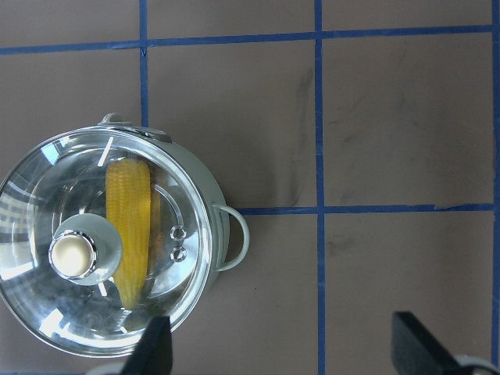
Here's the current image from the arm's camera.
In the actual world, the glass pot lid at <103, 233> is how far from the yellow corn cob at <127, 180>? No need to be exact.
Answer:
9 centimetres.
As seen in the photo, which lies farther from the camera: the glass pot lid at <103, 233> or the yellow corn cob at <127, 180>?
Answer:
The yellow corn cob.
